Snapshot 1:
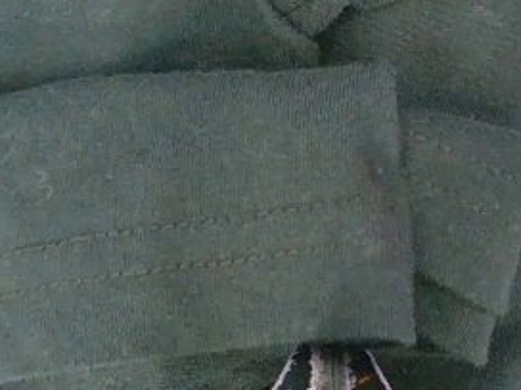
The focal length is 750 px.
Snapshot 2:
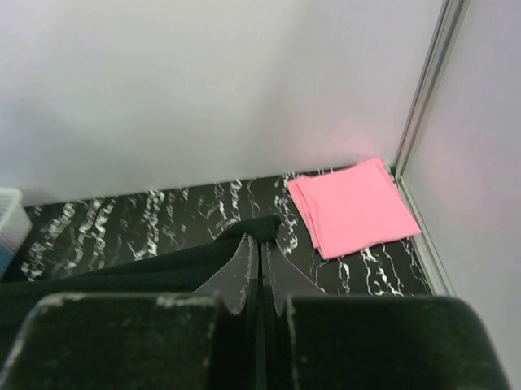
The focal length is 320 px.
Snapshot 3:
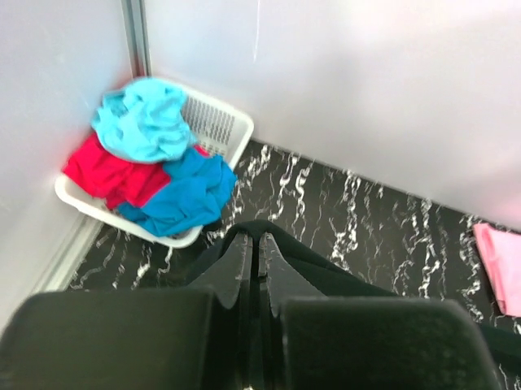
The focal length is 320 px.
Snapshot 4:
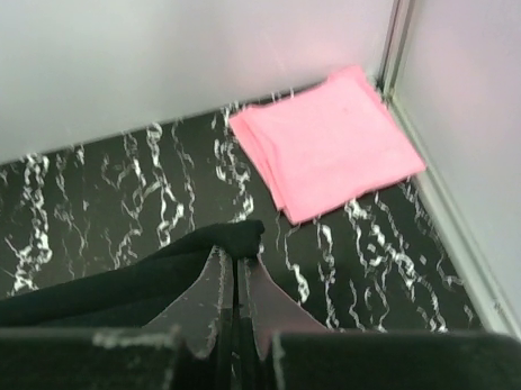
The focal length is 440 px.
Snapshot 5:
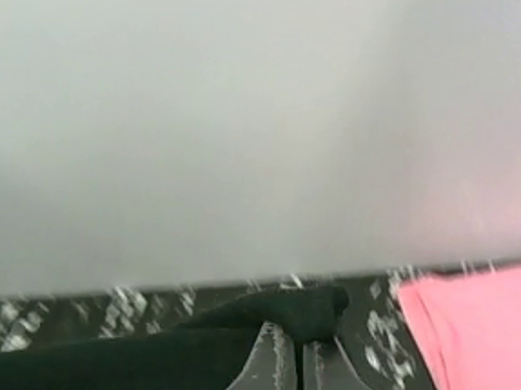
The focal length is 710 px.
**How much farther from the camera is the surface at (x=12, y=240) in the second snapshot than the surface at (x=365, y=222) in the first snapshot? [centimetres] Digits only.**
62.7

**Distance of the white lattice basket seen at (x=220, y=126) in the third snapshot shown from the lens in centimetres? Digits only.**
74.2

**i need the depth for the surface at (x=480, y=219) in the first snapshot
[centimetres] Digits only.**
11.9

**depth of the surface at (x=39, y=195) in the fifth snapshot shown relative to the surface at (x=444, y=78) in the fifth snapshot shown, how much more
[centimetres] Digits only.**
13.3

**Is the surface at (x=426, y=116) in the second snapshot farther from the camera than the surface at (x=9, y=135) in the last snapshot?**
No.

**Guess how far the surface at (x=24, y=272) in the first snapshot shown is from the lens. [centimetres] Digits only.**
13.2

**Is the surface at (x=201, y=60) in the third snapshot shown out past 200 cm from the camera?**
No.

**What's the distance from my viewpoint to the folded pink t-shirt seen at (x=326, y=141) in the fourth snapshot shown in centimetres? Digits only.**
70.2

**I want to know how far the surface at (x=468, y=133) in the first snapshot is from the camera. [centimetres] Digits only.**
12.3

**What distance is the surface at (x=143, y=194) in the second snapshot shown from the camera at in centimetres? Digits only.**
84.9

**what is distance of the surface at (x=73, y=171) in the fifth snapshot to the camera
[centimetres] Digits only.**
81.8

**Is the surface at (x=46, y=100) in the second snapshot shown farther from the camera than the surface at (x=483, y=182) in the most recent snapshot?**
No.

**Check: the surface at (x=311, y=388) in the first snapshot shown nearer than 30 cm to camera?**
Yes.

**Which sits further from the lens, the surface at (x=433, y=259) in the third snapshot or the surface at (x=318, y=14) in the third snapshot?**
surface at (x=433, y=259) in the third snapshot

